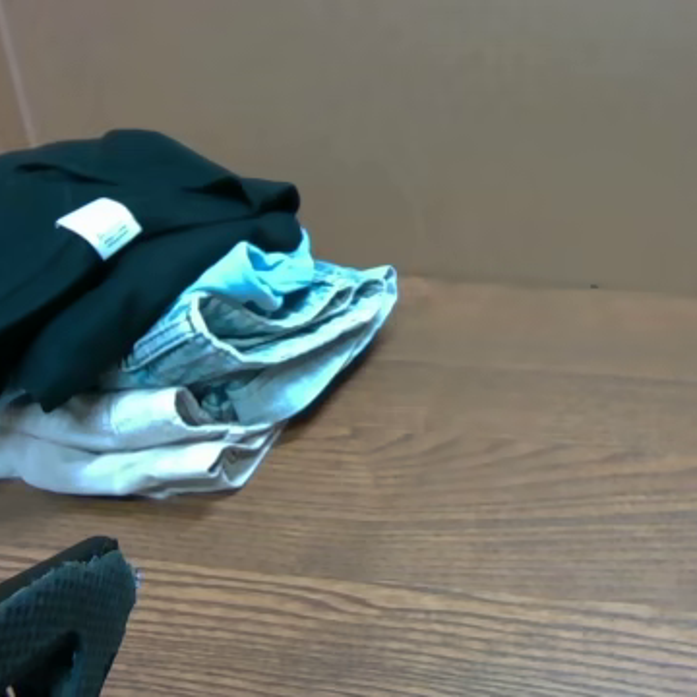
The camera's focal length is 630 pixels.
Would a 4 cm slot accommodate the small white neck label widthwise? Yes
